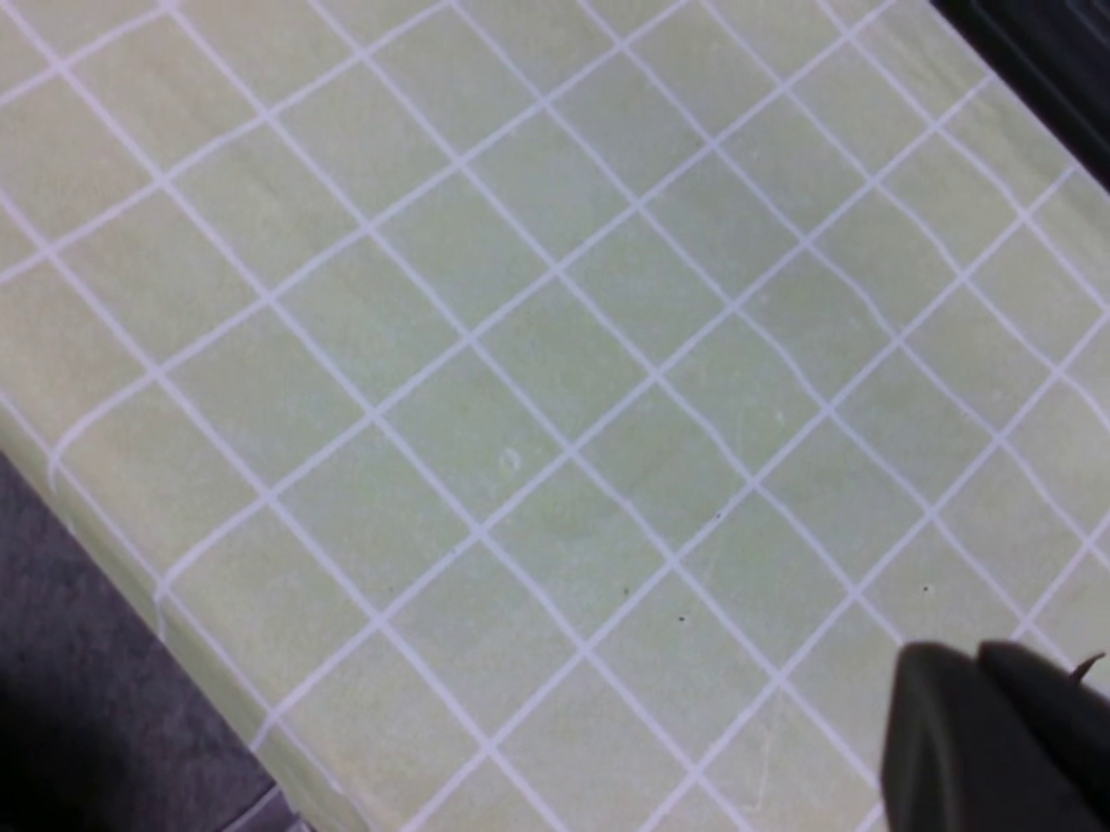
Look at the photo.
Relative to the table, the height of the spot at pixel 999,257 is 0.0 inches.
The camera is 12.0 inches above the table.
